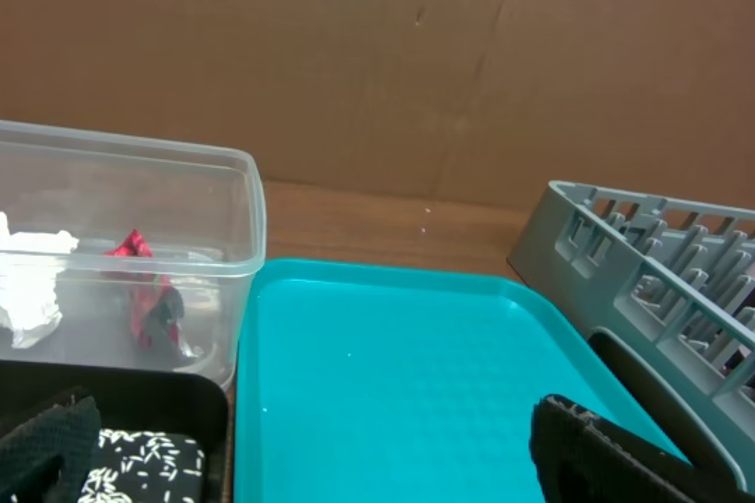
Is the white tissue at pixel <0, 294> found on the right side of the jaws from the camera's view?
Nope.
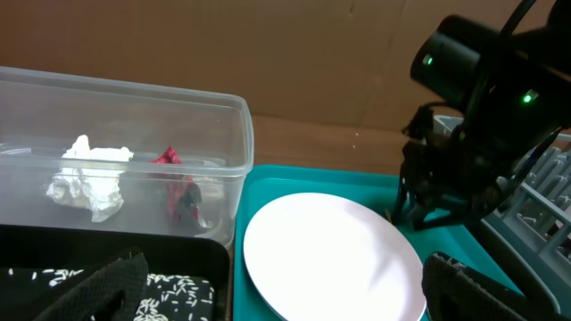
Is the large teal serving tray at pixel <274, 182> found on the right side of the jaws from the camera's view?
Nope.
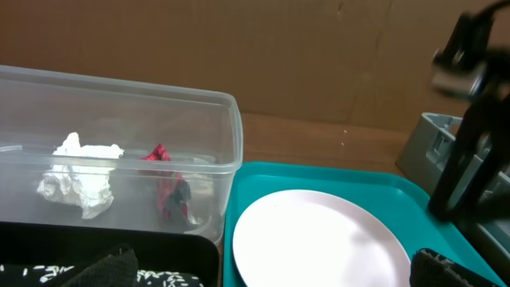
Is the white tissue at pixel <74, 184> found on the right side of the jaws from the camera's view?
Nope.
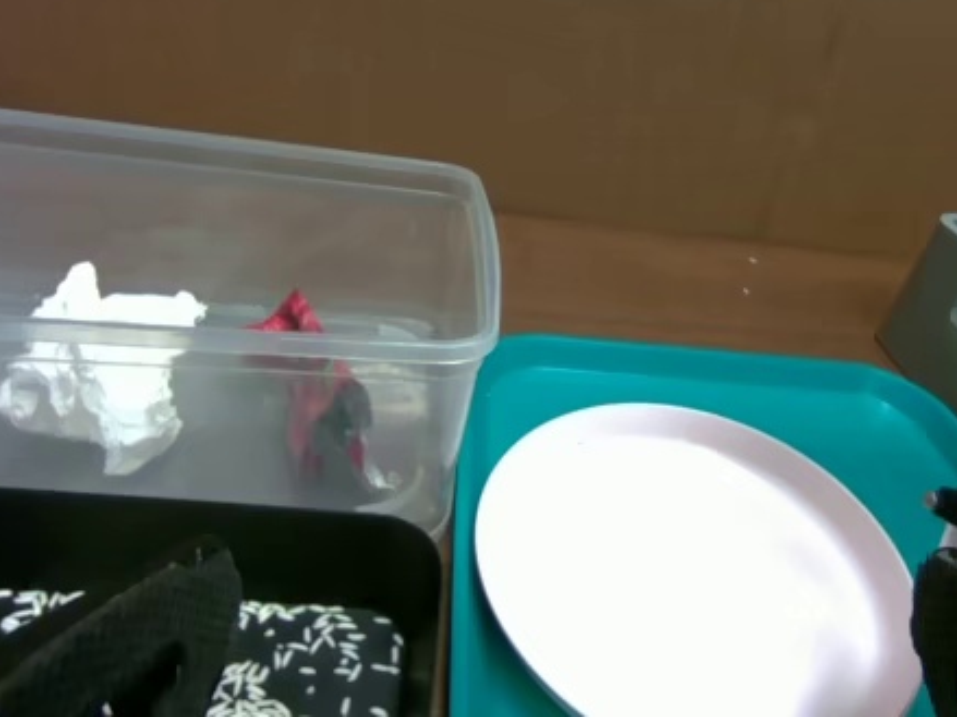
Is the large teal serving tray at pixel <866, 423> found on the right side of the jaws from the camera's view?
Yep.
